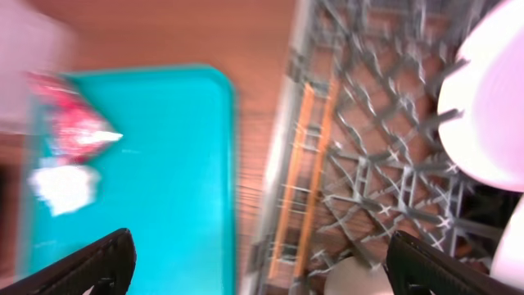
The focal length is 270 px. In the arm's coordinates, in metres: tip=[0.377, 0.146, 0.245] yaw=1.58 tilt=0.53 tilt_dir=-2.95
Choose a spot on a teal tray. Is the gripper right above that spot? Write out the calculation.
Teal tray: at (166, 195)
Going straight down, the gripper lands at: (281, 194)
Offset right in the picture ~ -0.158 m
Offset up in the picture ~ -0.008 m
Picture right, in the arm's axes = (cos(yaw), sin(yaw)) = (cos(1.58), sin(1.58)) = (-0.009, 1.000)
Picture up, in the arm's axes = (-sin(yaw), cos(yaw)) = (-1.000, -0.009)
Move = offset right * picture right + offset up * picture up = -0.158 * (-0.009, 1.000) + (-0.008) * (-1.000, -0.009) = (0.009, -0.158) m
New position = tip + move = (0.377, 0.146) + (0.009, -0.158) = (0.386, -0.012) m
Distance to move = sqrt(0.009**2 + (-0.158)**2) = 0.158 m
Lined up (within 0.02 m)? 0.158 >= 0.02, so no
